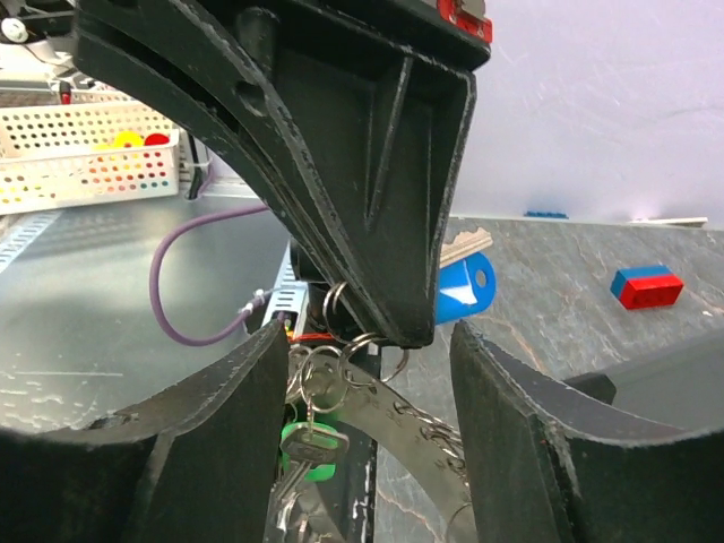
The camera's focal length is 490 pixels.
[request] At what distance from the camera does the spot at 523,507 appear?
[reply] 7.6cm
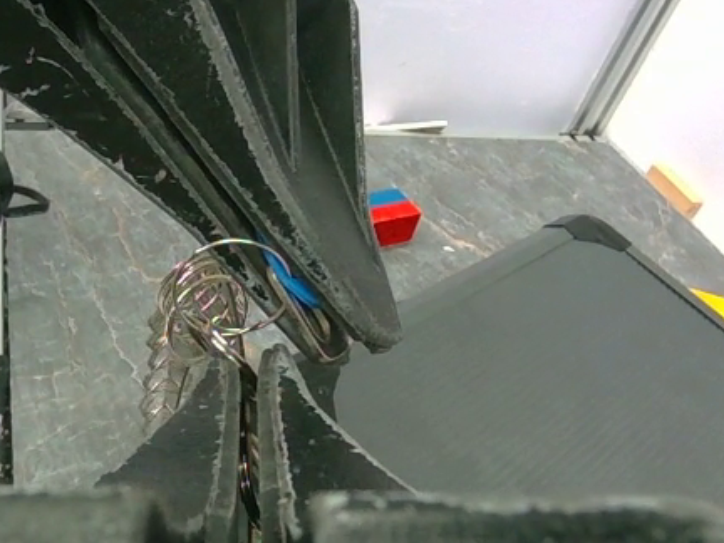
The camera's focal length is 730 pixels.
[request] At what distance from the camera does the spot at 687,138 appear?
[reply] 87.9cm
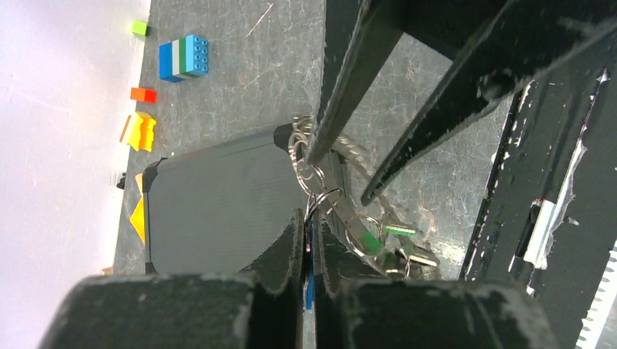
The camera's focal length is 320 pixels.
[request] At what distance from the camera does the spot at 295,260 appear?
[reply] 8.6cm
